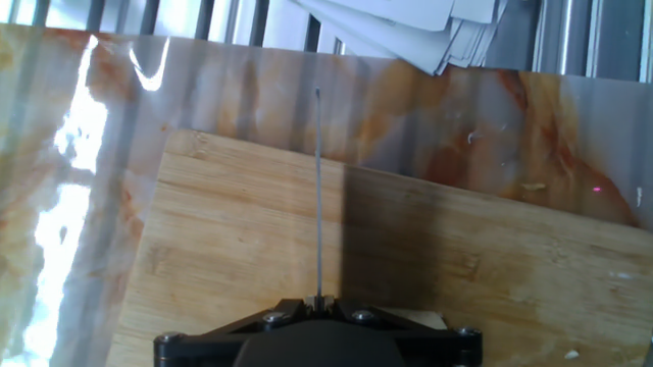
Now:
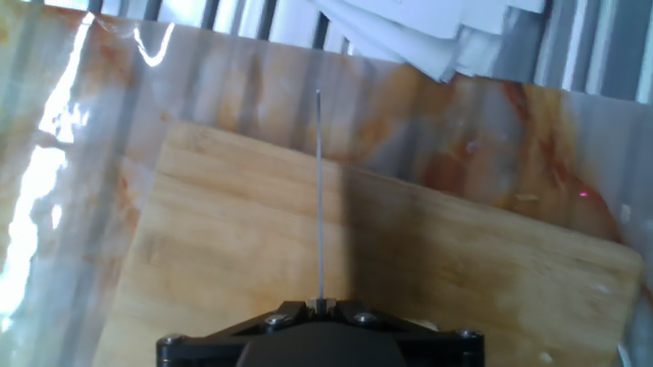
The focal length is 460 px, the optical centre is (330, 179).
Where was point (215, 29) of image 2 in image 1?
[210, 38]
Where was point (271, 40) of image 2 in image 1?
[265, 46]
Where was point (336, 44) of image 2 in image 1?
[328, 45]
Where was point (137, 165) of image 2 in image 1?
[139, 177]
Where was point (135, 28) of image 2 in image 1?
[132, 43]
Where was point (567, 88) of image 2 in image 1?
[565, 72]
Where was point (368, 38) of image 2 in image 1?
[360, 36]
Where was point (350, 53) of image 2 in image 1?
[342, 53]
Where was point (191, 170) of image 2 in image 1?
[191, 177]
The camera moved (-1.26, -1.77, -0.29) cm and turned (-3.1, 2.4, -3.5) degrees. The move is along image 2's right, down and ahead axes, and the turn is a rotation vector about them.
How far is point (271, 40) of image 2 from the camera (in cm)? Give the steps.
In image 1: (265, 46)
Lens distortion: small
Corrected for the turn = (265, 46) rotated by (3.1, -2.4, 3.5) degrees = (253, 13)
Disparity in y = 13 - 40 = -27 px
Pixels from centre = 13 - 179 = -166 px
Depth = (focal length * move down - pixels from centre * move ahead) / disparity = (460 * (-1.77) - (-166) * (-0.29)) / (-27) = (-814.2 - 48.14) / (-27) = -862.34 / (-27) = 31.9 cm
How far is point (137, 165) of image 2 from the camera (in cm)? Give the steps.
In image 1: (139, 177)
Lens distortion: small
Corrected for the turn = (139, 177) rotated by (3.1, -2.4, 3.5) degrees = (117, 139)
Disparity in y = 139 - 165 = -26 px
Pixels from centre = 139 - 179 = -40 px
Depth = (focal length * move down - pixels from centre * move ahead) / disparity = (460 * (-1.77) - (-40) * (-0.29)) / (-26) = (-814.2 - 11.6) / (-26) = -825.8 / (-26) = 31.8 cm
